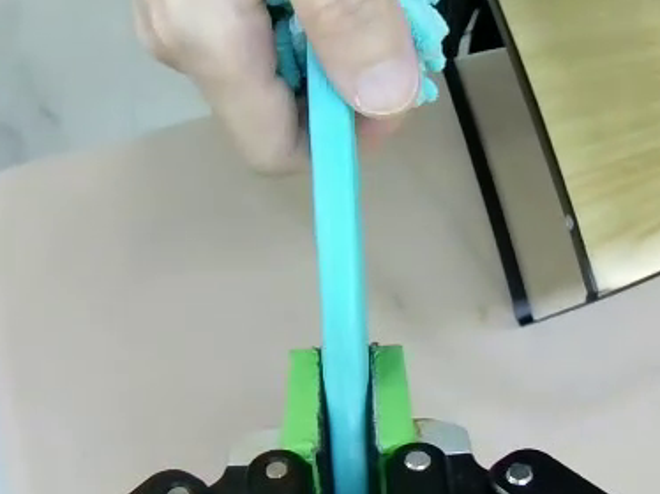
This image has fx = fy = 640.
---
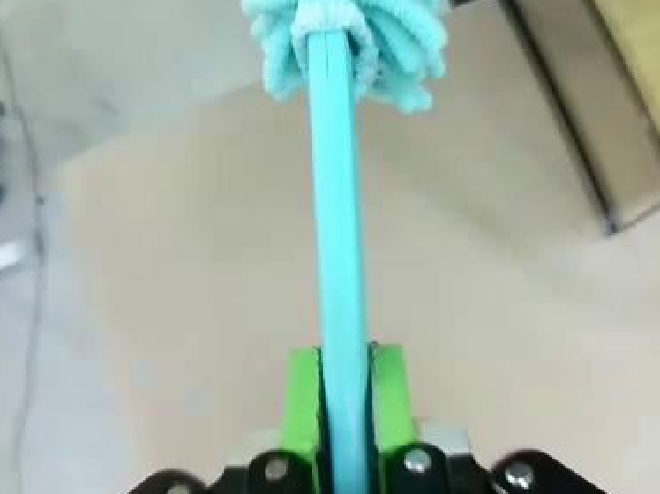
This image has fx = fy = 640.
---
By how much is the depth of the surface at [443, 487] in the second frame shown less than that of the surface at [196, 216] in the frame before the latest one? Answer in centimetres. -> 36.2
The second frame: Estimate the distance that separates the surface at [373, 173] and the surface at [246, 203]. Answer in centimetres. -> 9.8
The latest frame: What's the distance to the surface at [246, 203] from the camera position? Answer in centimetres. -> 47.9
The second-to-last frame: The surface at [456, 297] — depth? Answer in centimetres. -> 43.7
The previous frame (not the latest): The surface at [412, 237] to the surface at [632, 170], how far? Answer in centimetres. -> 19.0
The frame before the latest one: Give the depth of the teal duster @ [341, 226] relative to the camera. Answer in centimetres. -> 13.1
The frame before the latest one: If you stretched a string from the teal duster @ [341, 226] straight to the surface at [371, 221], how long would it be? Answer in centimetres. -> 32.2
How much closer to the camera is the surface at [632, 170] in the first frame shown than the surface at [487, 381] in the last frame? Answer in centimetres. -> 14.8
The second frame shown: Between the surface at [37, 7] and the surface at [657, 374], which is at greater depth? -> surface at [37, 7]
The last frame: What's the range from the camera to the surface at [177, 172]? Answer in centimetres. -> 49.4
